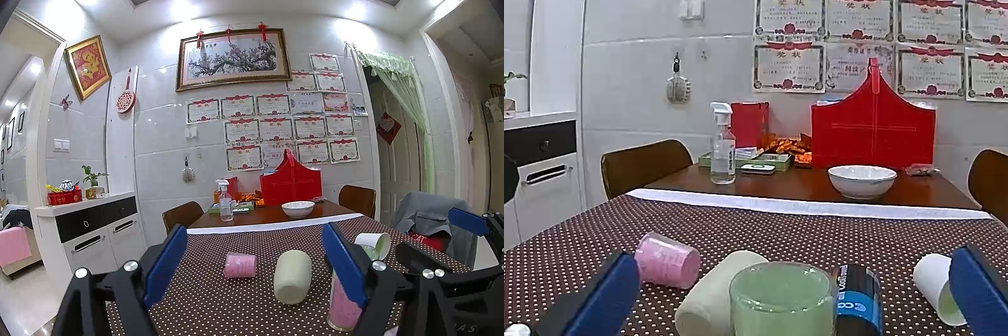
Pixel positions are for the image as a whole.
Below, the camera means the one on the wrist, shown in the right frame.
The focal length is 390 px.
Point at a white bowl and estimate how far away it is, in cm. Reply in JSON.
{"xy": [863, 181], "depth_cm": 87.7}
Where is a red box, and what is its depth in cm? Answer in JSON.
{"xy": [873, 129], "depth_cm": 125.9}
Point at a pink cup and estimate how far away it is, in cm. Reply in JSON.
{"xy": [667, 258], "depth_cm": 44.4}
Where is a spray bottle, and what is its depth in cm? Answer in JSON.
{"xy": [723, 144], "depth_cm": 103.8}
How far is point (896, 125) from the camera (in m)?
1.246
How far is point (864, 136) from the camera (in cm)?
126.8
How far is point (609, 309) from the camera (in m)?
0.090
